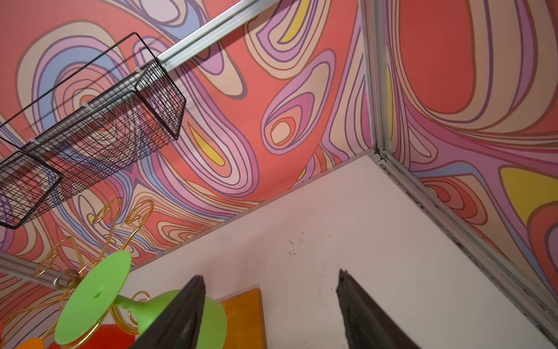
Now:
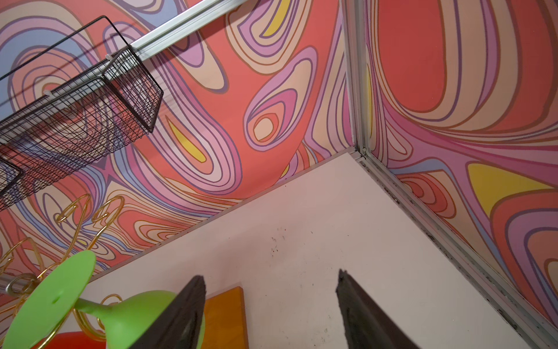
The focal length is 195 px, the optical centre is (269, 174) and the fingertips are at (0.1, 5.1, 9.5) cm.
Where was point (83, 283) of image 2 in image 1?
[121, 281]
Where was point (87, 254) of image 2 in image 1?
[123, 255]
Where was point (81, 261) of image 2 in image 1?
[118, 261]
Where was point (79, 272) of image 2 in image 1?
[117, 271]
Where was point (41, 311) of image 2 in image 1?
[86, 304]
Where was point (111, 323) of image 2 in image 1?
[143, 318]
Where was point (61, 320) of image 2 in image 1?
[104, 314]
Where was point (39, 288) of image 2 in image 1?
[82, 283]
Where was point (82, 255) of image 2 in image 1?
[119, 255]
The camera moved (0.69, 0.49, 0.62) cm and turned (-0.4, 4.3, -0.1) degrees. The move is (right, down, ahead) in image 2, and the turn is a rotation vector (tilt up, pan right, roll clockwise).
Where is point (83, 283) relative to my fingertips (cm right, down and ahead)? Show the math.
In image 1: (121, 281)
Lens distortion: small
With the camera's turn undone = (121, 281) rotated by (0.4, -4.3, 0.1) degrees = (97, 286)
Disparity in x = 97 - 83 = 14 px
Pixels from centre = 97 - 269 = -172 px
Depth = (focal length × move right - pixels from centre × move ahead) / disparity = (195 × 0.69 - (-172) × 0.62) / 14 = (134.55 - (-106.64)) / 14 = 241.19 / 14 = 17.2 cm
Right of the camera ≈ -16.4 cm
Down from the camera ≈ 8.9 cm
Offset = (right, down, depth) - fingertips = (-16.4, 8.9, 17.2) - (0.1, 5.1, 9.5) = (-16.5, 3.8, 7.7) cm
If I closed now, would that point be between the fingertips? no
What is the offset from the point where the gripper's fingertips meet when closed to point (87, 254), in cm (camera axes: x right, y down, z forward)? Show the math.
In image 1: (123, 255)
Lens distortion: small
With the camera's turn undone = (123, 255) rotated by (0.4, -4.3, 0.1) degrees = (99, 258)
Disparity in x = 99 - 87 = 12 px
Pixels from centre = 99 - 269 = -170 px
Depth = (focal length × move right - pixels from centre × move ahead) / disparity = (195 × 0.69 - (-170) × 0.62) / 12 = (134.55 - (-105.4)) / 12 = 239.95 / 12 = 20.0 cm
Right of the camera ≈ -18.7 cm
Down from the camera ≈ 7.7 cm
Offset = (right, down, depth) - fingertips = (-18.7, 7.7, 20.0) - (0.1, 5.1, 9.5) = (-18.8, 2.6, 10.5) cm
If I closed now, would that point be between the fingertips? no
